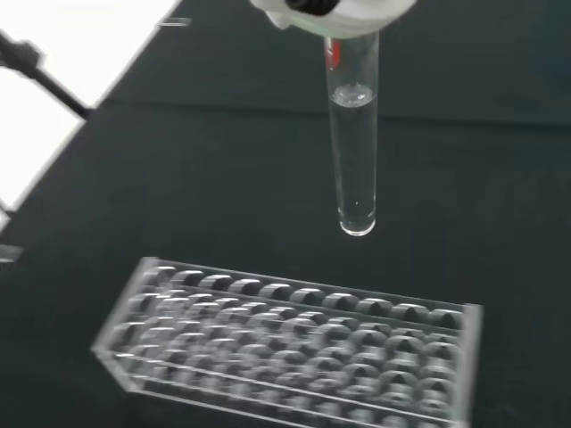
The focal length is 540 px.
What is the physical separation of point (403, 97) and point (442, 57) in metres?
0.09

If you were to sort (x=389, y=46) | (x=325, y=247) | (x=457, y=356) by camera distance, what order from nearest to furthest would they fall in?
(x=457, y=356) < (x=325, y=247) < (x=389, y=46)

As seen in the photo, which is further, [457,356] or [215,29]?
[215,29]

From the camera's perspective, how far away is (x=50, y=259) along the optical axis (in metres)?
0.53

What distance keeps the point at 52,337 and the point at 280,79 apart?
396mm

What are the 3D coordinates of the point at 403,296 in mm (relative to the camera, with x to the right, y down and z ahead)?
(96, 68, 453)

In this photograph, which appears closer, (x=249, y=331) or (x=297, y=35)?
(x=249, y=331)

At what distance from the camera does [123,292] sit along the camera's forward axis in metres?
0.49

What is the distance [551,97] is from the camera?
59.9 cm

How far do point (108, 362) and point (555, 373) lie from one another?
343 mm

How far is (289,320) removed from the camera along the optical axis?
17.66 inches

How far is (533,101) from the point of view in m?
0.60

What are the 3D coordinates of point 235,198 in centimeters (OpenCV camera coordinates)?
(-5.3, -1.7, 55.5)

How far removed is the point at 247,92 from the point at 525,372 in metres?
0.44

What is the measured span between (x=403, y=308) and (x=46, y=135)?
1.561ft

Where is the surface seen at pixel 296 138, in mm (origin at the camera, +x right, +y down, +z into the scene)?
(10, -85, 605)

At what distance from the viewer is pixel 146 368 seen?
43.6cm

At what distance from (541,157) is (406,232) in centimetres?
16.4

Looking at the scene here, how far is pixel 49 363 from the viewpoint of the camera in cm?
45.4

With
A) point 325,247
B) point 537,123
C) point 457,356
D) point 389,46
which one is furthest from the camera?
point 389,46

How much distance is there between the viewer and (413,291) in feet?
1.51

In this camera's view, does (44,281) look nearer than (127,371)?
No

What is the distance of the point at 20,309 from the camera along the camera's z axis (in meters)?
0.49
